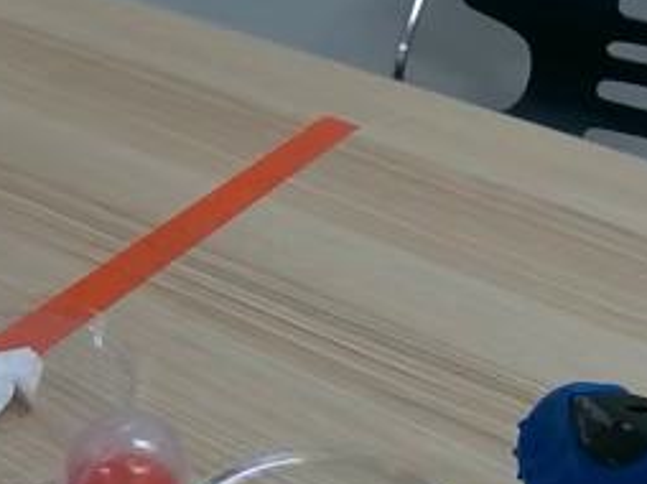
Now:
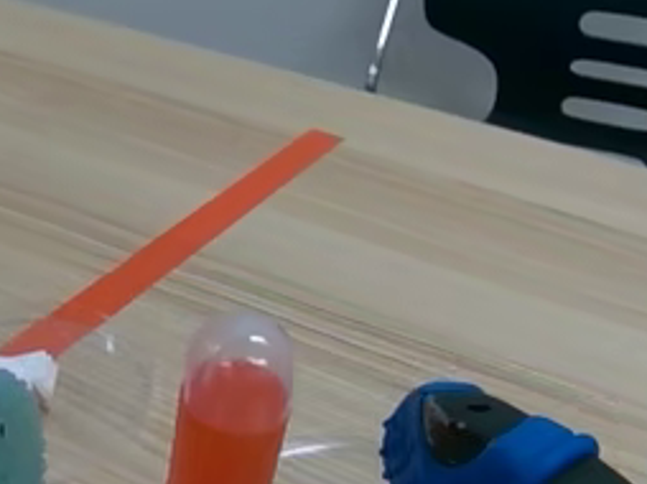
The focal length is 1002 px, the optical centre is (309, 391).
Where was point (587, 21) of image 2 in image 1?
[626, 2]
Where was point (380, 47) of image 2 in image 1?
[411, 23]
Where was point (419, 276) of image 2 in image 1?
[424, 277]
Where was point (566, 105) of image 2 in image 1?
[601, 88]
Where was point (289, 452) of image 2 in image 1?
[274, 462]
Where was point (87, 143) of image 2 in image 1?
[94, 125]
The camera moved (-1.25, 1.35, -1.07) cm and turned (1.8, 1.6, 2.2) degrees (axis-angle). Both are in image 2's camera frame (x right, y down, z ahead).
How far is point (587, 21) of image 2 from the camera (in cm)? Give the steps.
Match in image 1: (626, 2)
Lens distortion: small
With the camera's turn undone = (626, 2) rotated by (-1.8, -1.6, -2.2) degrees = (578, 30)
Parallax in x = 578 - 587 = -9 px, too small to triangulate
Depth: about 107.3 cm
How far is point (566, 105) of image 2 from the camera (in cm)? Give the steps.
Match in image 1: (601, 88)
Lens distortion: small
With the camera's turn undone = (601, 88) rotated by (-1.8, -1.6, -2.2) degrees = (557, 114)
Parallax in x = 557 - 566 = -9 px, too small to triangulate
Depth: about 113.8 cm
